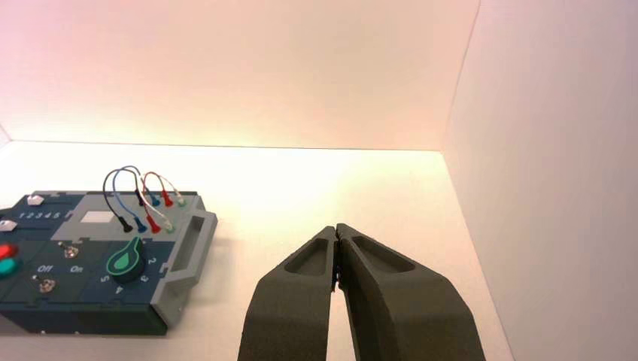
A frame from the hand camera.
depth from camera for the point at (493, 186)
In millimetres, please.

511

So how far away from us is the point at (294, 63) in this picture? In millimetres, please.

655

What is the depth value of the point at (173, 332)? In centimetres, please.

45.7

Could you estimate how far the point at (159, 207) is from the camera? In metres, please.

0.525

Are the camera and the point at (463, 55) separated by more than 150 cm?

No.

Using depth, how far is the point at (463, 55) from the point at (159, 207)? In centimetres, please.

62.4

